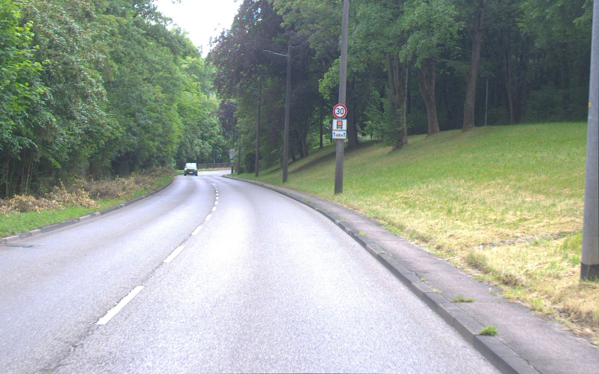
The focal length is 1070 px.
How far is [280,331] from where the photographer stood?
992 cm

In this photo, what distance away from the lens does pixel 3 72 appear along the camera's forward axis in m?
26.8

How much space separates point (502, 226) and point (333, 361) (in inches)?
469

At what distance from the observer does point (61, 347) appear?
887 cm

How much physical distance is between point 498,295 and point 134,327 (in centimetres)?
421

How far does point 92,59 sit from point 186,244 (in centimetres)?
1700

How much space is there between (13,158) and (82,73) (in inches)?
231

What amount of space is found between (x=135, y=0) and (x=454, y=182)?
40894 mm

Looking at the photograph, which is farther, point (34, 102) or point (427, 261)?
point (34, 102)

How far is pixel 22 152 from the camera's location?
3185cm

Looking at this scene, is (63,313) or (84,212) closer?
(63,313)

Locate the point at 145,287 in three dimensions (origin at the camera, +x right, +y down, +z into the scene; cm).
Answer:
(-187, 128, 1315)

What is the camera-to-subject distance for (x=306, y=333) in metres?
9.74

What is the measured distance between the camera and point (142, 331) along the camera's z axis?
977 centimetres

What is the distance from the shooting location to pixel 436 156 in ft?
168

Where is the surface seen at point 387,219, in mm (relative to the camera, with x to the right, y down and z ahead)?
(2340, 931, 27745)

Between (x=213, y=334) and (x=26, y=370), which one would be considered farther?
(x=213, y=334)

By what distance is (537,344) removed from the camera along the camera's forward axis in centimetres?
876

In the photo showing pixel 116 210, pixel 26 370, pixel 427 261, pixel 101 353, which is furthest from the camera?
pixel 116 210

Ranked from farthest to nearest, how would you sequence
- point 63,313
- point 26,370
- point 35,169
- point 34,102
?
point 35,169 → point 34,102 → point 63,313 → point 26,370

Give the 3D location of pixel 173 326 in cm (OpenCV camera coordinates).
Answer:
(-117, 135, 1009)

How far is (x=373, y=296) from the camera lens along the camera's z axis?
1247 centimetres

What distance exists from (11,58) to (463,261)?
1527 cm
